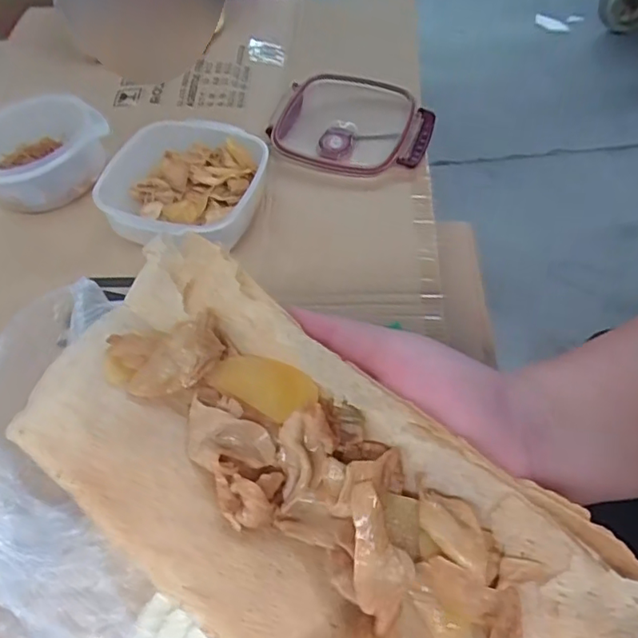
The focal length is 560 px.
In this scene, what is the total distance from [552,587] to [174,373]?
17.3 centimetres

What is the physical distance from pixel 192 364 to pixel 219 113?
0.527 meters

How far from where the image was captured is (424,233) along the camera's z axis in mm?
587

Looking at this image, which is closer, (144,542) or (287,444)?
(144,542)

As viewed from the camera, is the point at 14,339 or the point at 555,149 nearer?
the point at 14,339

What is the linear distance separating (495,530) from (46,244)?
0.554m

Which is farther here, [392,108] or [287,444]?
[392,108]

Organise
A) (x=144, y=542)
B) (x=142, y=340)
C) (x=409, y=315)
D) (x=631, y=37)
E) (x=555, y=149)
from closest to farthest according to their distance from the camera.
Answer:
(x=144, y=542), (x=142, y=340), (x=409, y=315), (x=555, y=149), (x=631, y=37)

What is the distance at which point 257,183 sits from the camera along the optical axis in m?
0.600

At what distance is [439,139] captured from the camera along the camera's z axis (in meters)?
1.120

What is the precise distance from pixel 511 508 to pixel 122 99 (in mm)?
691

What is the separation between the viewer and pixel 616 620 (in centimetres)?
20.5

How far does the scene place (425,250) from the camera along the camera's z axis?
1.889 ft

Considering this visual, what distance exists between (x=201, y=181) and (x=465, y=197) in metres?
0.819

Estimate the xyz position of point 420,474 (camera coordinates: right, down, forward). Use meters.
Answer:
(0.042, 0.063, 0.230)

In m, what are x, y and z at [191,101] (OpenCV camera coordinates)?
(-0.161, -0.274, 0.711)

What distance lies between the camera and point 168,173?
0.589 m

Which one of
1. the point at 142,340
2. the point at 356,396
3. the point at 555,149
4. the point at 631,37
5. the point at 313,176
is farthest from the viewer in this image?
the point at 631,37

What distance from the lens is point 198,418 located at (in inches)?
9.51

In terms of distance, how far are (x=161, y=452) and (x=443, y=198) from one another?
114.0 cm

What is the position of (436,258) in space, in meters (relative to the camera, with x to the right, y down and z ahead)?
(0.119, -0.061, 0.568)

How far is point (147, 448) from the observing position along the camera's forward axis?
0.231 meters

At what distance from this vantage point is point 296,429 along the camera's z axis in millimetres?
232
